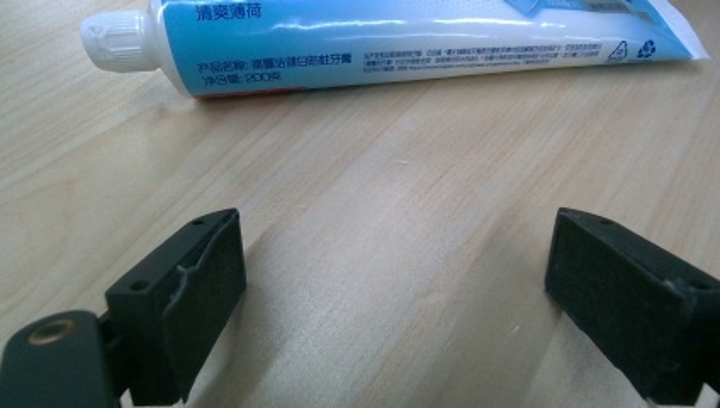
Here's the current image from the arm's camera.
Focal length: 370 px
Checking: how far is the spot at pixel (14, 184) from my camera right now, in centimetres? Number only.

12.1

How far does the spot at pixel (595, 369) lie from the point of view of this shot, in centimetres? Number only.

9.2

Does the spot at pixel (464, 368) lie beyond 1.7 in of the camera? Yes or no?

yes

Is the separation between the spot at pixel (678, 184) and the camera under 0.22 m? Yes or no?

yes

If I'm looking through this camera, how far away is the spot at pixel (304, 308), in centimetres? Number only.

10.2

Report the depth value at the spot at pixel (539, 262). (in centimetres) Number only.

10.6

